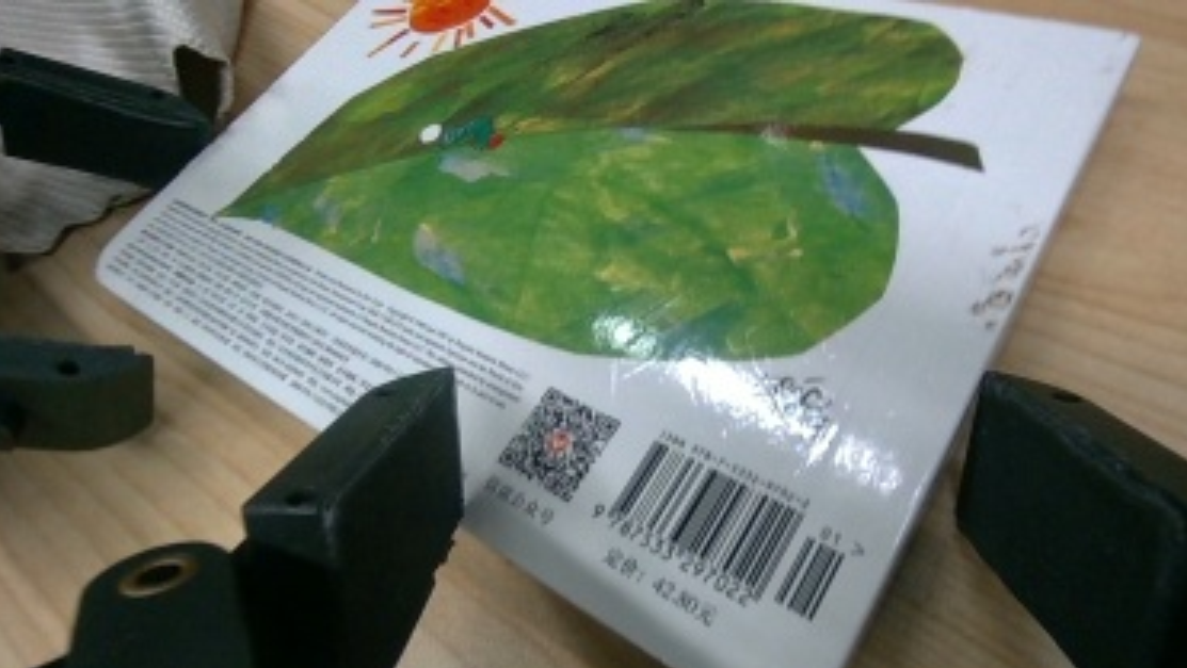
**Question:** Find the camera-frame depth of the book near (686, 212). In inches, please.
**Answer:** 4.3in

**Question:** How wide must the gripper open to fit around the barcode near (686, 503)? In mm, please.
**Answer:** 11mm

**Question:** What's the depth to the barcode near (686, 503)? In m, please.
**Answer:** 0.087m

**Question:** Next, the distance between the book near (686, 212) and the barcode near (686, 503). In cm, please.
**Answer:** 4.7cm

